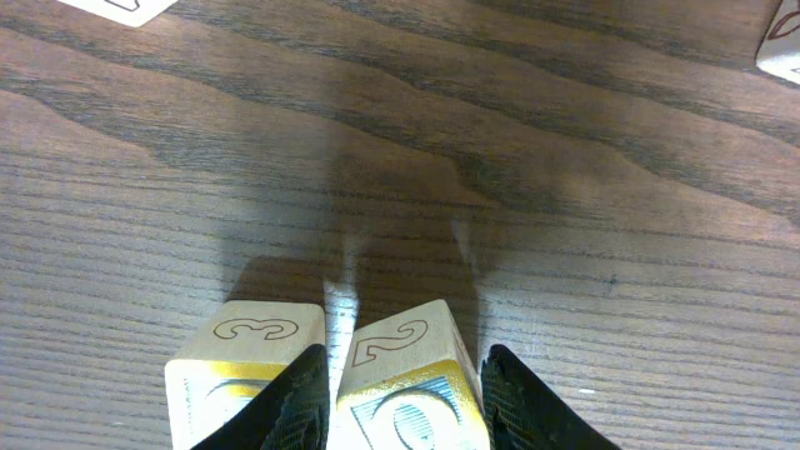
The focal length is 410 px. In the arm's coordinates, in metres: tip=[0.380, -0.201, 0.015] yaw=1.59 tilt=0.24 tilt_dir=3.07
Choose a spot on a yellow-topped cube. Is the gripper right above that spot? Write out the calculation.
Yellow-topped cube: pixel (406, 375)
Spot straight below the gripper: (398, 369)
Offset right in the image: about 0.002 m
Offset up in the image: about 0.004 m
Image right, in the arm's axes = (cos(yaw), sin(yaw)) = (cos(1.59), sin(1.59)) = (-0.019, 1.000)
Image up, in the arm's axes = (-sin(yaw), cos(yaw)) = (-1.000, -0.019)
Move = offset right * image right + offset up * image up = 0.002 * (-0.019, 1.000) + 0.004 * (-1.000, -0.019) = (-0.004, 0.002) m
Target = tip + move = (0.380, -0.201) + (-0.004, 0.002) = (0.376, -0.199) m
Length of the move = sqrt((-0.004)^2 + 0.002^2) = 0.004 m
Lined up (within 0.02 m)? 0.004 < 0.02, so yes
